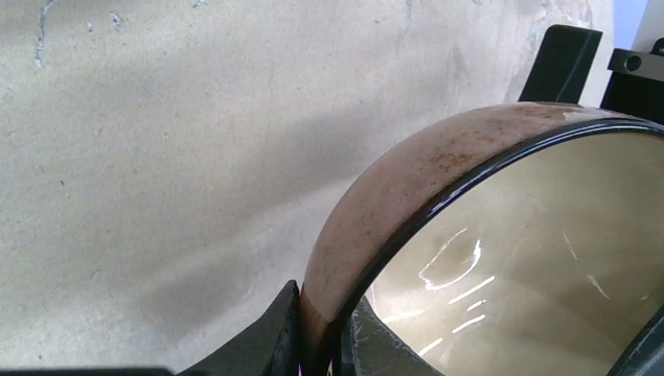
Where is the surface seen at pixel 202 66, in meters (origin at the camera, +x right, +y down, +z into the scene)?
(-0.058, -0.054, 0.206)

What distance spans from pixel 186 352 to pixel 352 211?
0.139m

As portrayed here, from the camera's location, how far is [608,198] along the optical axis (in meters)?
0.138

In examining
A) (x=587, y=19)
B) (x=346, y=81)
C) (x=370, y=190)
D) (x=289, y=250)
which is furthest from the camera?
(x=587, y=19)

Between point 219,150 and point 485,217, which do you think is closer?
point 485,217

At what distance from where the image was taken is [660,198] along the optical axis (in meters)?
0.128

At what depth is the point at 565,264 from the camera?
159 millimetres

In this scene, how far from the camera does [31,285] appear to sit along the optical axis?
165 millimetres

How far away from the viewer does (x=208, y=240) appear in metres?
0.211

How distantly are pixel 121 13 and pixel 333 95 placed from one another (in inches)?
4.51

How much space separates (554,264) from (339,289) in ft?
0.338

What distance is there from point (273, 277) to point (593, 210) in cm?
15.5

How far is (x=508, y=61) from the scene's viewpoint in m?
0.396

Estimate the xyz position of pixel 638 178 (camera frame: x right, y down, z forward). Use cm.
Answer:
(8.9, -0.3, 12.7)

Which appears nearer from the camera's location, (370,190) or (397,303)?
(370,190)

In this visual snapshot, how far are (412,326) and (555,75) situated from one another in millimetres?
121

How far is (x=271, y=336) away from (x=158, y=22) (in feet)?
0.498

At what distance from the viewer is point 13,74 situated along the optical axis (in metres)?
0.160

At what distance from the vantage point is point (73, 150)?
0.173 meters

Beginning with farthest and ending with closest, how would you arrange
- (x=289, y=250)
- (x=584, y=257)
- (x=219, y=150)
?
(x=289, y=250) > (x=219, y=150) > (x=584, y=257)

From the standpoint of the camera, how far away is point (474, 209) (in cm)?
16.1

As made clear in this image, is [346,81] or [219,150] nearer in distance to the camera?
[219,150]

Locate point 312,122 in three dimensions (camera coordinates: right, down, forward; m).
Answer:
(-0.011, -0.035, 0.250)
